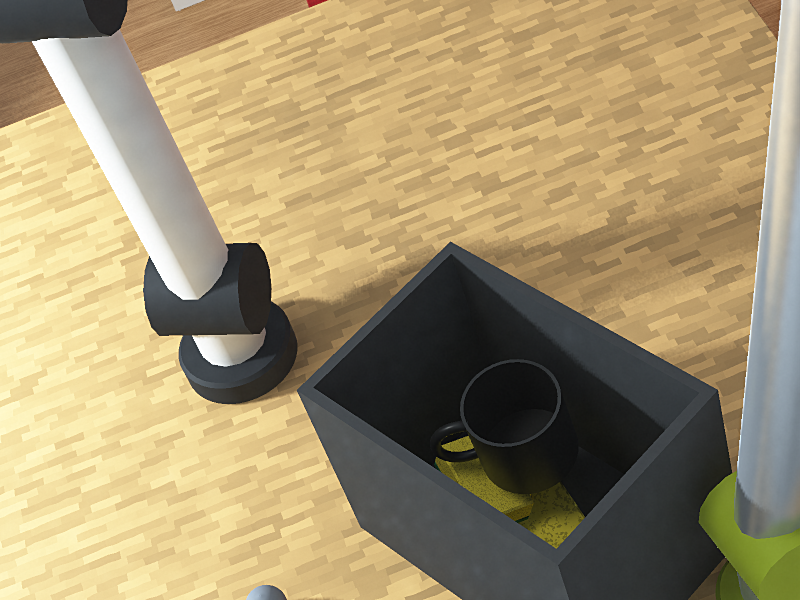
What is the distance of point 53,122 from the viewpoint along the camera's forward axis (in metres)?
2.191

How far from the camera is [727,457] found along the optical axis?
1.494 m

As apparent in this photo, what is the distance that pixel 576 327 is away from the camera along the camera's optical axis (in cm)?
150.9

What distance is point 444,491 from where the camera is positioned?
4.696 ft

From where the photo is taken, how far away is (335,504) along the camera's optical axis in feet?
5.635

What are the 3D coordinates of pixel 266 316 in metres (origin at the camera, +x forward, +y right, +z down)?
(1.795, -0.135, 0.017)

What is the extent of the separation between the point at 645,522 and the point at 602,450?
0.224 meters

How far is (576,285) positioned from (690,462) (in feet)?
1.336

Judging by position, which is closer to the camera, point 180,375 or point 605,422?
point 605,422

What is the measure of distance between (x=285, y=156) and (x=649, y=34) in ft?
1.449

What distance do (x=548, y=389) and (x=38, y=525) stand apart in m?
0.558

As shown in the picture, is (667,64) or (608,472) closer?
(608,472)

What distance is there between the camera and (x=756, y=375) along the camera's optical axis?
1.289 m

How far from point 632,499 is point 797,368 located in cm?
20.2

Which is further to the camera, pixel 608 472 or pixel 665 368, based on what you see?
pixel 608 472

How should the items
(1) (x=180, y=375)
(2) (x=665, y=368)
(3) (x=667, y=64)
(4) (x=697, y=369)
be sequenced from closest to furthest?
(2) (x=665, y=368), (4) (x=697, y=369), (1) (x=180, y=375), (3) (x=667, y=64)

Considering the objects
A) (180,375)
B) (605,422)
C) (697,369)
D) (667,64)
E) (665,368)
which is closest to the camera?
(665,368)

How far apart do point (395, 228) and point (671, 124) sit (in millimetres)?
322

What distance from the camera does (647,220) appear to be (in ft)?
6.089

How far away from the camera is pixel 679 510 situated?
1.471m

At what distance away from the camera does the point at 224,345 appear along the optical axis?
1.793 meters

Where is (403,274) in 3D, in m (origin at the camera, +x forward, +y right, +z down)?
(1.889, 0.004, -0.027)

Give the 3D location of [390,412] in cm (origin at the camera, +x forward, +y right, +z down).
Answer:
(162.8, -0.9, 10.3)
